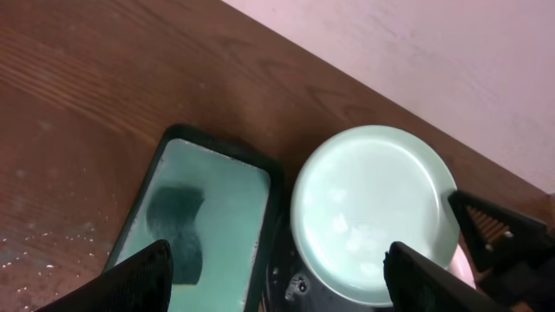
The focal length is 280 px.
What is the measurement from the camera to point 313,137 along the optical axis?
21.37 inches

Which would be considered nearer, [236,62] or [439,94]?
[236,62]

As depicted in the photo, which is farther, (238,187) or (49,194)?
(238,187)

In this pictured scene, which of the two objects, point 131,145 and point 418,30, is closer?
point 131,145

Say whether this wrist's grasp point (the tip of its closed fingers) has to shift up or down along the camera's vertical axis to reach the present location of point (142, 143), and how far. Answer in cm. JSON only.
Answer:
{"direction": "up", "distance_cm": 5.2}

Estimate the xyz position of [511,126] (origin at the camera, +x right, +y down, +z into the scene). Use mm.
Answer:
(556, -73, 671)

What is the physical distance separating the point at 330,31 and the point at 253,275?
1.559ft

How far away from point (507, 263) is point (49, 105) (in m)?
0.545

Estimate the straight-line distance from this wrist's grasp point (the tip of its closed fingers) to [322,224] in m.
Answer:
0.212

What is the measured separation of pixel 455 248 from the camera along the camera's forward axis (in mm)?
306

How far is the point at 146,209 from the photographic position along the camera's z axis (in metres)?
0.370

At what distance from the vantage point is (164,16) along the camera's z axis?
0.489m

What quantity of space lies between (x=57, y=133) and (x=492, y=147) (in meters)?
0.944

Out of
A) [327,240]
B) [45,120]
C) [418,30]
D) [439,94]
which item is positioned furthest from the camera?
[439,94]

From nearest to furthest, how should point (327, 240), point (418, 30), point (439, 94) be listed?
point (327, 240) → point (418, 30) → point (439, 94)

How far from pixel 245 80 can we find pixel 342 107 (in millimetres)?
220

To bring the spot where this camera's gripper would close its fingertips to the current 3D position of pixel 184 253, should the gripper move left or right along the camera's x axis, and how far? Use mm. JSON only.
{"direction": "left", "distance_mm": 125}

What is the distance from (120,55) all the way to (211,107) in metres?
0.156

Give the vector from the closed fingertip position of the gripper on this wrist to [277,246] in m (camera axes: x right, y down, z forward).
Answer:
(-0.004, 0.105, 0.337)

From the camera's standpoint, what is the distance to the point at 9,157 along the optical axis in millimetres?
328

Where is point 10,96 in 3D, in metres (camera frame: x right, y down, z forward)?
(-0.338, -0.075, 0.350)

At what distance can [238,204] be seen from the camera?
42.6cm

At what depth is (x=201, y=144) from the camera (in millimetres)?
431

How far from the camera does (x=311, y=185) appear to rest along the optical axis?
29.5 centimetres

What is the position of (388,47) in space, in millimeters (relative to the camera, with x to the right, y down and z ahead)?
(220, -221, 567)

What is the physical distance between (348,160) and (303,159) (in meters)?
0.210

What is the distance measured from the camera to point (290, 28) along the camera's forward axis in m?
0.581
